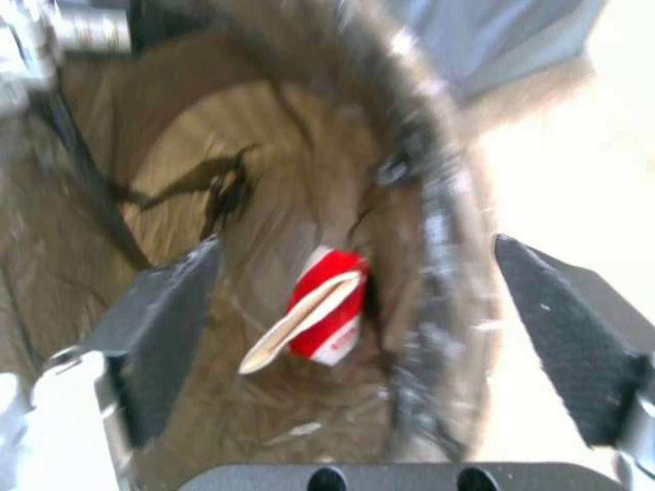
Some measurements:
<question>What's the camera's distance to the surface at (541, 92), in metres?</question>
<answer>0.653 metres</answer>
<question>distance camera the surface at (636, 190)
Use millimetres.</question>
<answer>538 millimetres</answer>
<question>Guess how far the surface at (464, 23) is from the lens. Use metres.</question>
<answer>0.506 metres</answer>
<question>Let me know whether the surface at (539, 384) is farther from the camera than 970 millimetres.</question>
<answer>No</answer>
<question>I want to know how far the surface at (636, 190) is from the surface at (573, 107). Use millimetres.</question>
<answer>163 millimetres</answer>
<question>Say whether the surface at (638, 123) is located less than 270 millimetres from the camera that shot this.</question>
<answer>No</answer>
